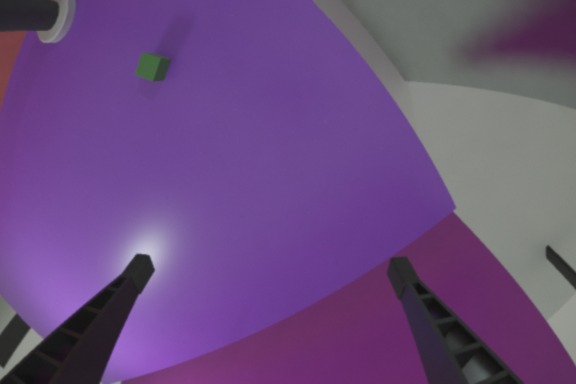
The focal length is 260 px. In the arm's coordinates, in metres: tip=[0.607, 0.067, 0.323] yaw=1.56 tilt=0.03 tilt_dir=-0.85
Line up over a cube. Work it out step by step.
Cube: pixel (153, 66)
Spot straight below the gripper: (287, 136)
Error right in the image ≈ -0.156 m
Error up in the image ≈ 0.097 m
Image right, in the arm's axes = (cos(yaw), sin(yaw)) = (cos(1.56), sin(1.56)) = (0.011, 1.000)
Image up, in the arm's axes = (-sin(yaw), cos(yaw)) = (-1.000, 0.011)
Move = error right · image right + error up · image up = -0.156 · (0.011, 1.000) + 0.097 · (-1.000, 0.011) = (-0.099, -0.155) m
Target = tip + move = (0.607, 0.067) + (-0.099, -0.155) = (0.508, -0.088) m
Length of the move = √((-0.099)² + (-0.155)²) = 0.184 m
Lined up before moving (within 0.02 m)? 0.184 ≥ 0.02, so no
